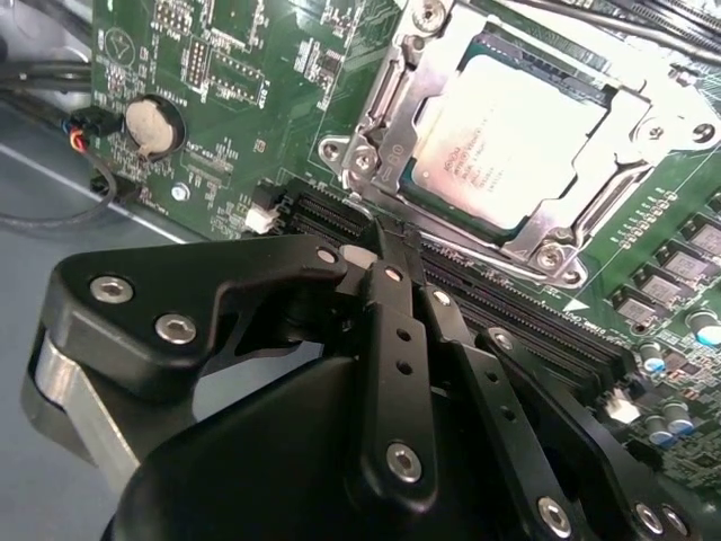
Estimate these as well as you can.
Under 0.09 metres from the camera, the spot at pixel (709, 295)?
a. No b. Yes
a
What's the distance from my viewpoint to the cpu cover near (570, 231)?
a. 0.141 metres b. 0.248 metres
a
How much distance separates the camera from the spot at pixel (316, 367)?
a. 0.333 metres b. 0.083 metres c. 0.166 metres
b
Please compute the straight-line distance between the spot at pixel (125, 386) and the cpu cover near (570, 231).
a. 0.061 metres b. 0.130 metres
b
